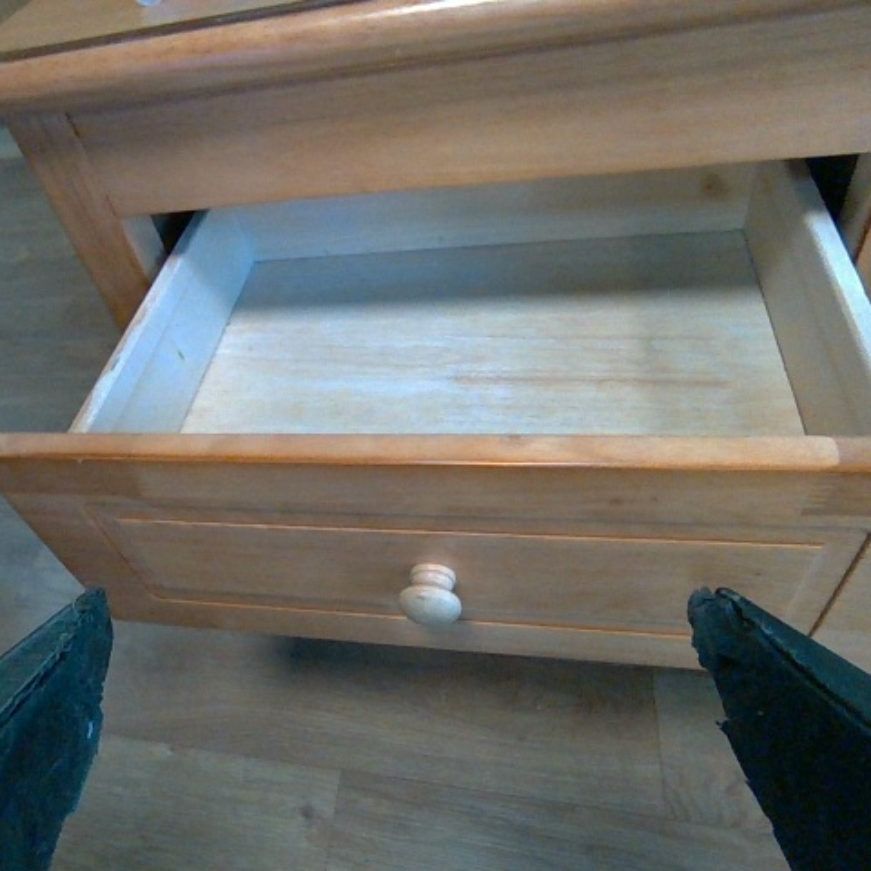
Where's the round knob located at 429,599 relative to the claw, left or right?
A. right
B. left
A
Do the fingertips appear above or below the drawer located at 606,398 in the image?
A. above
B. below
B
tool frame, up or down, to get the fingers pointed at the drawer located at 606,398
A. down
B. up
A
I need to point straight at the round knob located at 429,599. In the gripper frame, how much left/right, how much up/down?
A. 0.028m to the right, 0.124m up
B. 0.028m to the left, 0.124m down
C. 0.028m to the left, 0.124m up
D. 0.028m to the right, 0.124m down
D
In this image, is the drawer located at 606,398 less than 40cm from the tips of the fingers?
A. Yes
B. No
A
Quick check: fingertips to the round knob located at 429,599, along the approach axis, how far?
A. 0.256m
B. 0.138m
B
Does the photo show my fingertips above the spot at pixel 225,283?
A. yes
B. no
B
